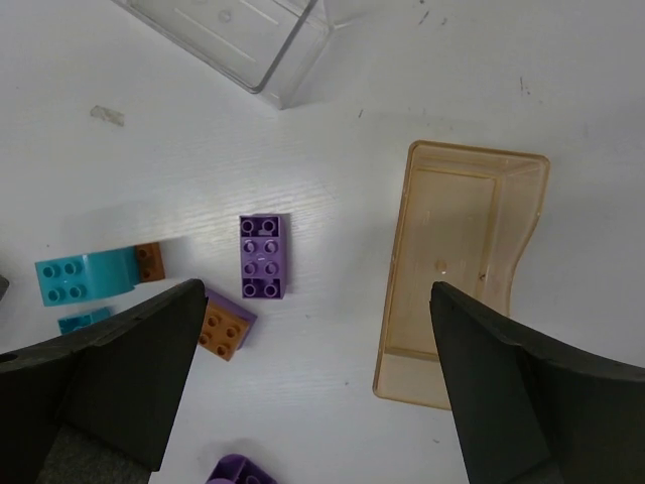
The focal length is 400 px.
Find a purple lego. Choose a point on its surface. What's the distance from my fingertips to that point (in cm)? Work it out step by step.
Where the fingertips would meet: pixel (315, 290), depth ≈ 14.9 cm
Purple lego: pixel (263, 232), depth ≈ 29.6 cm
Ahead = object depth - fingertip depth = 29.6 - 14.9 = 14.7 cm
Right of the fingertips ≈ -4.5 cm
Down from the fingertips ≈ -2.4 cm
Straight-line distance = √(ahead² + right² + down²) = √(14.7² + (-4.5)² + (-2.4)²) = 15.6 cm
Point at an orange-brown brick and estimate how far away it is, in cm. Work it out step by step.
Pixel: (148, 252)
Opposite edges: (146, 244), (153, 280)
Apparent size = √((153 - 146)² + (280 - 244)²) = 37 px
Physical size ≈ 2.9 cm
Distance = focal length × physical size / apparent size = 400 × 2.9 / 37 = 31.4 cm
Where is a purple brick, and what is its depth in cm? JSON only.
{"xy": [218, 299], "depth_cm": 31.1}
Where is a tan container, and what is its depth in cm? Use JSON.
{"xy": [471, 201], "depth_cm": 29.2}
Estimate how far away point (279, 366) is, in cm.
32.1
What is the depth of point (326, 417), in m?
0.321
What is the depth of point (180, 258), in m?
0.322
